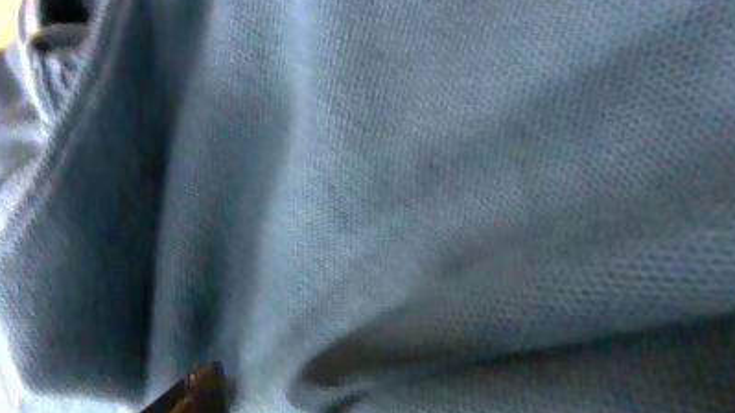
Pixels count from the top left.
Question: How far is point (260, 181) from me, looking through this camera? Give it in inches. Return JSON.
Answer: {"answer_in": 5}

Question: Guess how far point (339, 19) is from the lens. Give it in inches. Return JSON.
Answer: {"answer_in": 4}

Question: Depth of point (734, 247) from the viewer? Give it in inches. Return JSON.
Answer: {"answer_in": 3}

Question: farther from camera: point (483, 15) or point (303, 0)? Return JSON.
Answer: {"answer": "point (303, 0)"}

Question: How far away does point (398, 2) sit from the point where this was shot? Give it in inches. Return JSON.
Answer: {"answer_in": 4}

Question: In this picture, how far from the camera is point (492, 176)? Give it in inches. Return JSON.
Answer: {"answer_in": 4}

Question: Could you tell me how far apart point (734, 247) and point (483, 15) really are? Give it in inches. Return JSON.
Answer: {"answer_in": 2}

